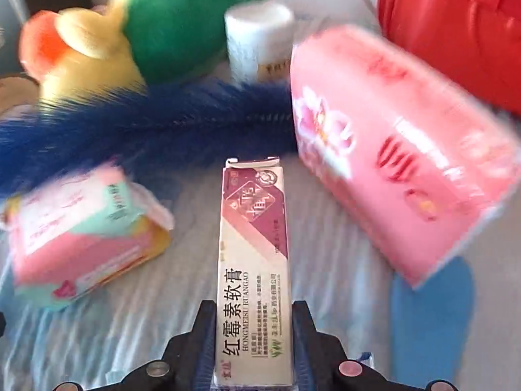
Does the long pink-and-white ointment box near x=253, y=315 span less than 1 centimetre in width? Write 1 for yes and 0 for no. 0
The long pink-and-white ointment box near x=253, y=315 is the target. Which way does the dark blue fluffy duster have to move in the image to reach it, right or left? right
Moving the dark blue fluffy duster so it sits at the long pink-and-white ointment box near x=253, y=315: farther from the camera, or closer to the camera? closer
